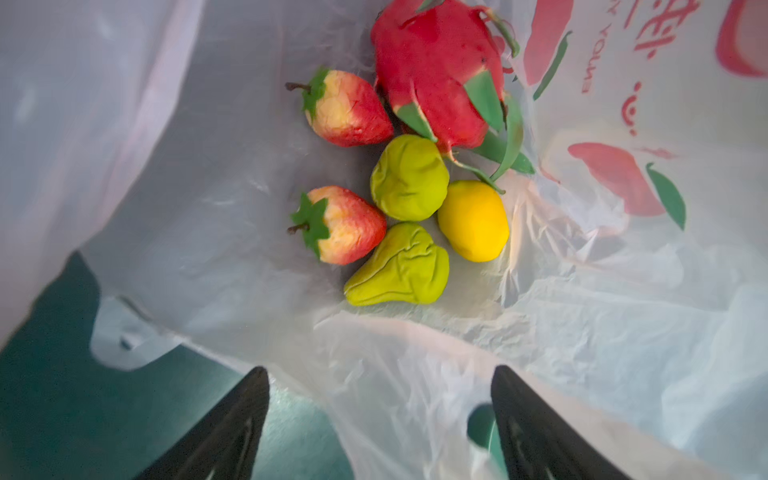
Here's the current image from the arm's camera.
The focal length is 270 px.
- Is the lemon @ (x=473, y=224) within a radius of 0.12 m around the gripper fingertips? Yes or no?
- No
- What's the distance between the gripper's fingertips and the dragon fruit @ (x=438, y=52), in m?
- 0.195 m
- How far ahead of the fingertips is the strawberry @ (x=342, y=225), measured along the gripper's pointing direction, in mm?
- 105 mm
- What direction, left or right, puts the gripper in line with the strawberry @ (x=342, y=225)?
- Left
